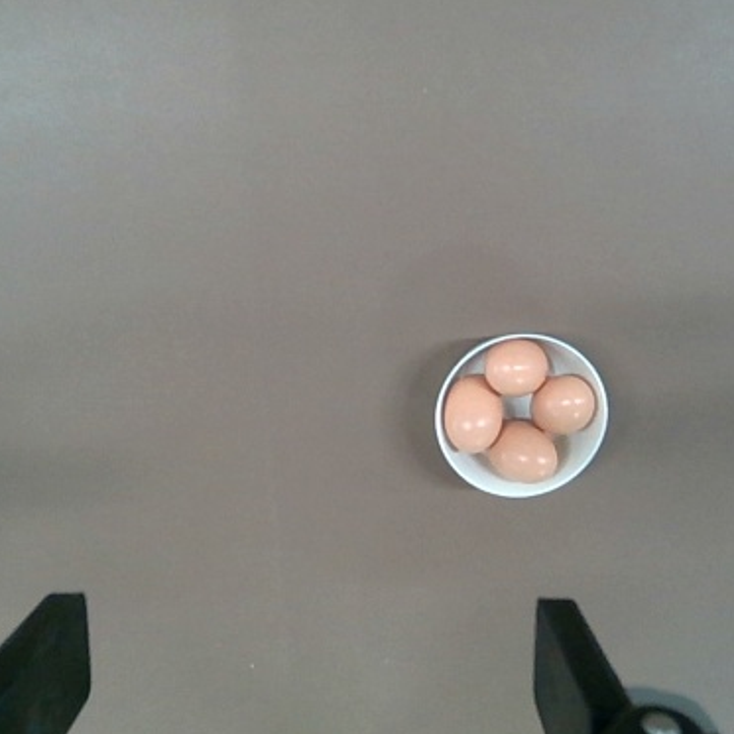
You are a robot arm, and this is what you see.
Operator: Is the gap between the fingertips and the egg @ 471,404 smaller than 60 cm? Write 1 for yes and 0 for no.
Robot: 1
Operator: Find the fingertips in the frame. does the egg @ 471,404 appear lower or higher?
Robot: higher
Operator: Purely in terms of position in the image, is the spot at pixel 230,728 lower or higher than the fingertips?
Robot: lower
